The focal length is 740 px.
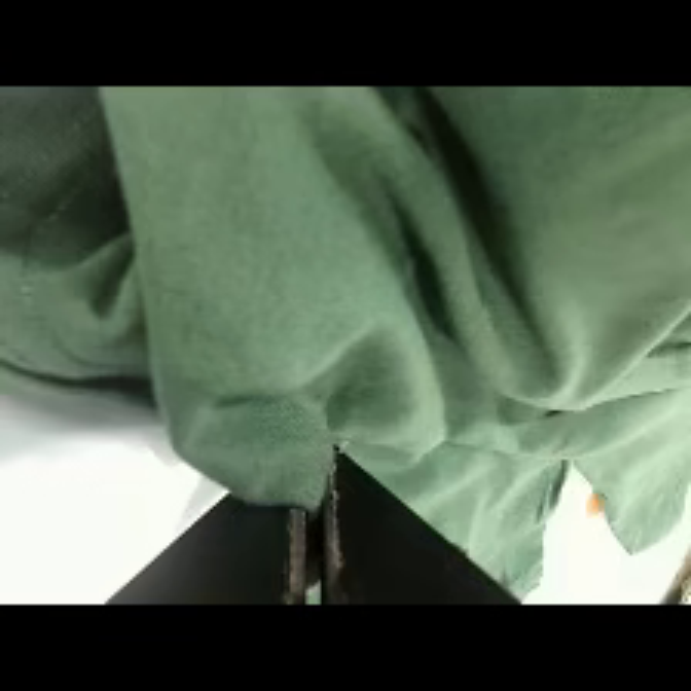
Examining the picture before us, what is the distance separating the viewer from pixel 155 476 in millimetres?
165

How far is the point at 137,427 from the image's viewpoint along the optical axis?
154 millimetres

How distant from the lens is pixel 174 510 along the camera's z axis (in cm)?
17.4

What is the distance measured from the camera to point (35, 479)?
0.472ft

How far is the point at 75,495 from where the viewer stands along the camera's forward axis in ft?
0.500

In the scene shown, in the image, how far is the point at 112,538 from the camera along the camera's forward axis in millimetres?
165
